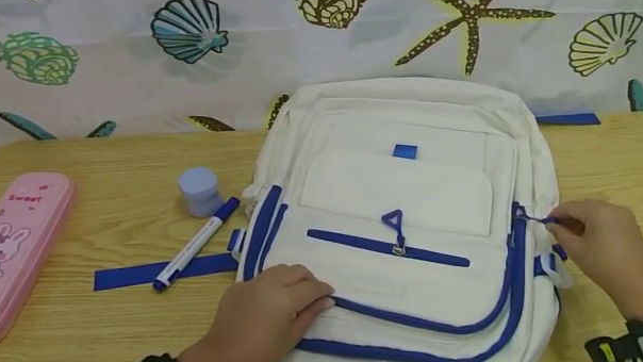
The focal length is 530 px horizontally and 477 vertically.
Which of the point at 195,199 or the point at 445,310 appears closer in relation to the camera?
the point at 445,310

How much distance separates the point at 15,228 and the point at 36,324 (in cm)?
11.5

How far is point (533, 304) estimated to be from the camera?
19.70 inches

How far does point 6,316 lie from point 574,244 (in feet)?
1.799

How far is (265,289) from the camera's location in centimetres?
43.0

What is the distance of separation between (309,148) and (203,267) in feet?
0.622

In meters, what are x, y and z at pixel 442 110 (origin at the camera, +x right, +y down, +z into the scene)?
(0.151, -0.097, 0.651)

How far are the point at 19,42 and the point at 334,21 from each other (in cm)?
35.1

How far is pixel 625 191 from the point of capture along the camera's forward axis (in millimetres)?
669

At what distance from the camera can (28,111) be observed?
0.698 meters

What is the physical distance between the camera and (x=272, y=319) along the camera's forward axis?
0.415m

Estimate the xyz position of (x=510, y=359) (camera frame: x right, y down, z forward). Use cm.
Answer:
(16.1, 16.6, 46.8)

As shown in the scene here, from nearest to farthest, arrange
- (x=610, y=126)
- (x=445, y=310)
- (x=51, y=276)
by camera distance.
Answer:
1. (x=445, y=310)
2. (x=51, y=276)
3. (x=610, y=126)

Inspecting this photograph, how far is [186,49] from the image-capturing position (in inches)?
25.18

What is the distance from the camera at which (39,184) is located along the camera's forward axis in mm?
645

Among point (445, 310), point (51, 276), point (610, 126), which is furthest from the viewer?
point (610, 126)

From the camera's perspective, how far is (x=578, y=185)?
68.4 centimetres

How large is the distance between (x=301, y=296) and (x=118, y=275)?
0.877ft

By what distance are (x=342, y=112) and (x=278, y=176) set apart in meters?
0.126

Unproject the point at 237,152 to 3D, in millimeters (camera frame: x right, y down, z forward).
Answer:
(-113, -44, 736)

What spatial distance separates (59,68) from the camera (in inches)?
25.40
